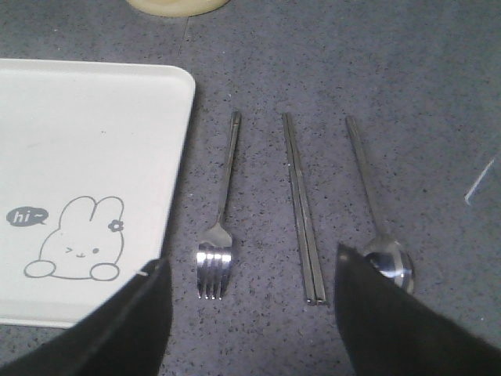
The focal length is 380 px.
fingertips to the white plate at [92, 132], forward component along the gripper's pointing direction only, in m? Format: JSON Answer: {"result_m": 0.255}
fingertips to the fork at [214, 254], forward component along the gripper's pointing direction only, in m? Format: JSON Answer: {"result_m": 0.151}
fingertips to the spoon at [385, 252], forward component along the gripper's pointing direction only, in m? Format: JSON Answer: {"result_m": 0.154}
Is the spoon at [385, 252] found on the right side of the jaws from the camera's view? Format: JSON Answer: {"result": true}
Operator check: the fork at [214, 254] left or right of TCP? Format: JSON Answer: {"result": "left"}
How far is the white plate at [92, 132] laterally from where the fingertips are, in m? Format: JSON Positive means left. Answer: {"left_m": 0.150}
